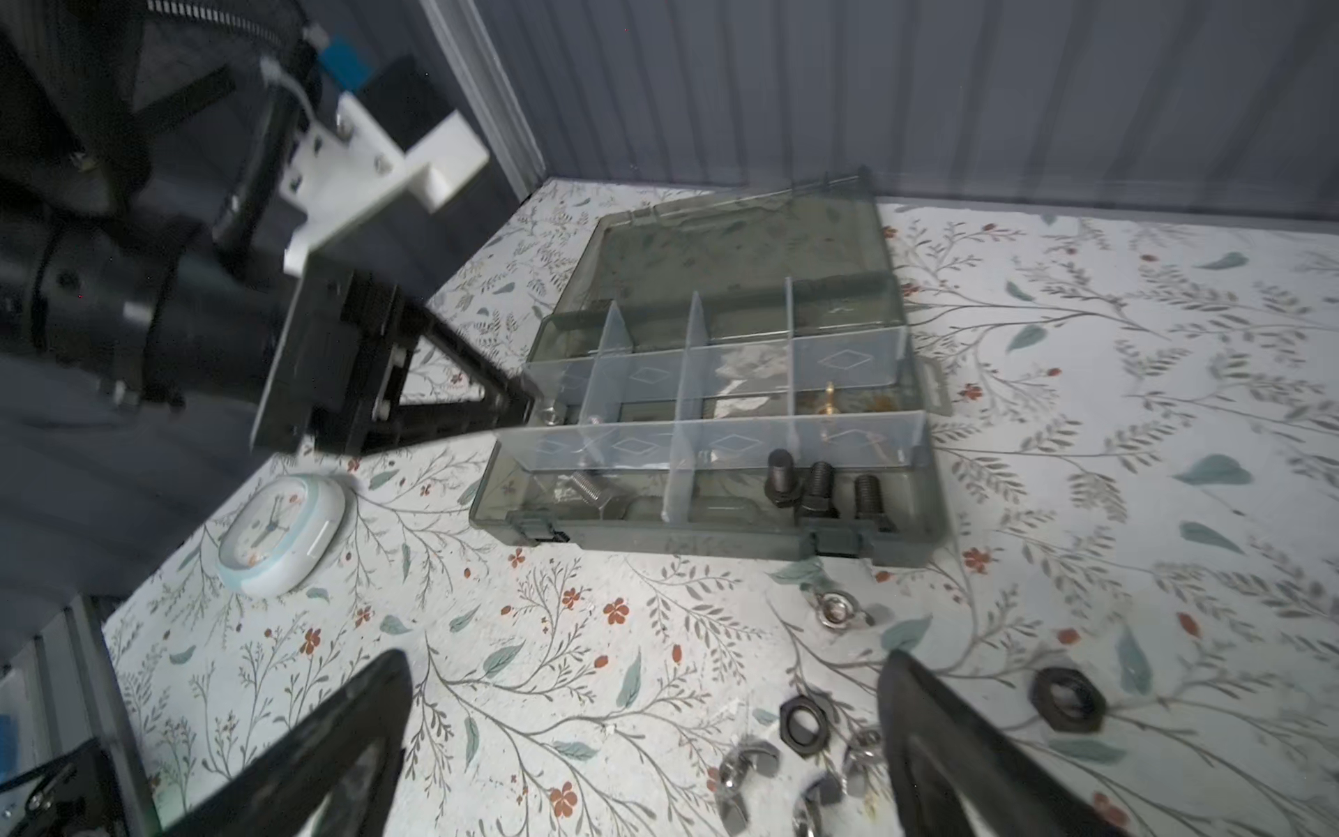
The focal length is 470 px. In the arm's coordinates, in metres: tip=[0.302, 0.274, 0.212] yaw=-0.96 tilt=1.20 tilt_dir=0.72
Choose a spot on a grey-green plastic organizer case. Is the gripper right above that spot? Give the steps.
Grey-green plastic organizer case: pixel (704, 274)
Spot straight below the gripper: (759, 785)
Offset right in the image ≈ 0.003 m
Offset up in the image ≈ 0.395 m
Image right, in the arm's axes = (cos(yaw), sin(yaw)) = (cos(-0.96), sin(-0.96)) = (0.574, -0.819)
Image up, in the arm's axes = (-sin(yaw), cos(yaw)) = (0.819, 0.574)
Move = offset right · image right + offset up · image up = 0.003 · (0.574, -0.819) + 0.395 · (0.819, 0.574) = (0.325, 0.224) m
Target = tip + move = (0.302, 0.274) + (0.325, 0.224) = (0.627, 0.498) m
Distance to move = √(0.325² + 0.224²) = 0.395 m
Lined up (within 0.02 m)? 0.395 ≥ 0.02, so no
